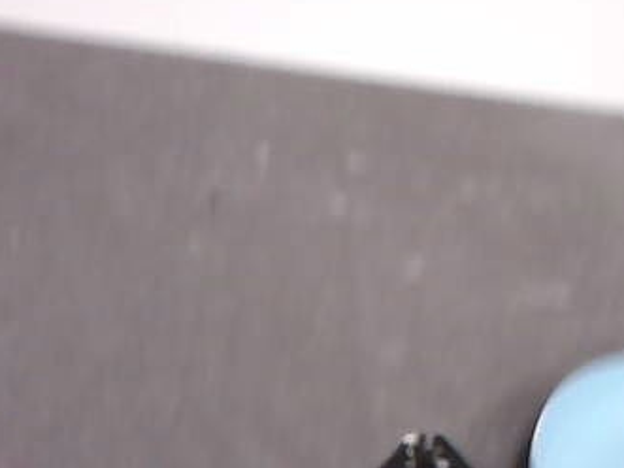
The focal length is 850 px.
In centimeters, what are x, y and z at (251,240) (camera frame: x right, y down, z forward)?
(-3.3, 0.4, 49.0)

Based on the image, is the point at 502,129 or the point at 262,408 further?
the point at 502,129

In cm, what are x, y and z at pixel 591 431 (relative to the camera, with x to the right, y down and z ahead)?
(12.2, 8.7, 36.1)

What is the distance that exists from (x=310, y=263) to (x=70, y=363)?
14.8cm

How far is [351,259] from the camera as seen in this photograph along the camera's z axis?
0.48 m

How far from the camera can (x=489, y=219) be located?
0.56 metres

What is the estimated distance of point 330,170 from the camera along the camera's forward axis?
1.942 feet

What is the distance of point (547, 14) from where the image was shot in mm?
760

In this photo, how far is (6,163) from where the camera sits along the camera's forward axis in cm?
53.4

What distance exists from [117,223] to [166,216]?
0.03m

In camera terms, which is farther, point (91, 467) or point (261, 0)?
point (261, 0)

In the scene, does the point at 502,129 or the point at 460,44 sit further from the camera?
the point at 460,44

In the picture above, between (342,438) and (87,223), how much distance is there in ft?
0.68

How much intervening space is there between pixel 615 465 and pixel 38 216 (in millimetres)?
322

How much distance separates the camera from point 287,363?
39.1 centimetres

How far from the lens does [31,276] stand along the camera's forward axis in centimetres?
43.0

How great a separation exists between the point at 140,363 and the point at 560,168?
0.40 m

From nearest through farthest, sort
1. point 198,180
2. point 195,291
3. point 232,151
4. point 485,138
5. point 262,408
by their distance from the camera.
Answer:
point 262,408
point 195,291
point 198,180
point 232,151
point 485,138

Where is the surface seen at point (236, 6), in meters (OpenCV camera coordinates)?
(-0.061, -0.190, 0.750)

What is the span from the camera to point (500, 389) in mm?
392

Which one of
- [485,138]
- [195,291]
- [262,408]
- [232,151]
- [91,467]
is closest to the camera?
[91,467]

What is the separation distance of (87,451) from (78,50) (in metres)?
0.47

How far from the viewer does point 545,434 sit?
13.77 inches
